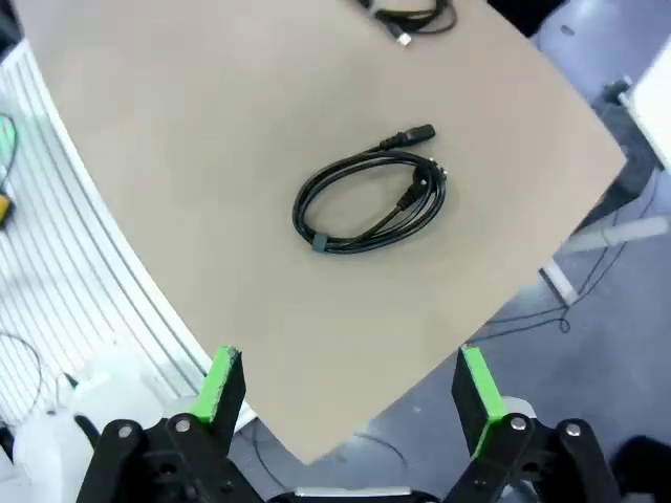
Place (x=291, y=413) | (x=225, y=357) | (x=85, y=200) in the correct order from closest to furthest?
(x=225, y=357), (x=291, y=413), (x=85, y=200)

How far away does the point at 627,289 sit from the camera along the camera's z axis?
126.7 cm

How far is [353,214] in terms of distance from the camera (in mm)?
413

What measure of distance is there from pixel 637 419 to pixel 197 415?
1.913 metres

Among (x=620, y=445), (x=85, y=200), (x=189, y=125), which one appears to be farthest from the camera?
(x=620, y=445)

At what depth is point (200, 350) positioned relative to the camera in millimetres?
543

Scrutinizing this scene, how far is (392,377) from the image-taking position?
0.399m

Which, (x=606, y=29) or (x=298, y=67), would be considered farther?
(x=606, y=29)

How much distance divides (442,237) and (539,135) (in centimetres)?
19.5

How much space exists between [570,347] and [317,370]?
1.269m

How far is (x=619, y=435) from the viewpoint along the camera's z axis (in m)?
1.221

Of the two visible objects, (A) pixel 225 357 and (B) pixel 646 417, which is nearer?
(A) pixel 225 357

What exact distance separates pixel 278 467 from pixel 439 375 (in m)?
0.650

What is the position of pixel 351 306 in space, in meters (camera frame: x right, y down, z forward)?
(0.015, 0.050, 0.404)

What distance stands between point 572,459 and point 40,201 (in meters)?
0.811

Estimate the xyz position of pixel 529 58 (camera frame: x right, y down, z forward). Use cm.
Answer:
(26.9, -28.3, 43.6)

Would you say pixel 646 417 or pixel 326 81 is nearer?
pixel 326 81

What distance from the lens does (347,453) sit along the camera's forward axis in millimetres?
1213

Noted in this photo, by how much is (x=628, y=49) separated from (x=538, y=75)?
183.9 cm

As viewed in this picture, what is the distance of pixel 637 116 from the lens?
1.485 ft

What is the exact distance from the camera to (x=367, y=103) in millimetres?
426

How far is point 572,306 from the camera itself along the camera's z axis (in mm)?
1264

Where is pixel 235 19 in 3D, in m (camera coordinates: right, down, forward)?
(-0.141, -0.331, 0.440)
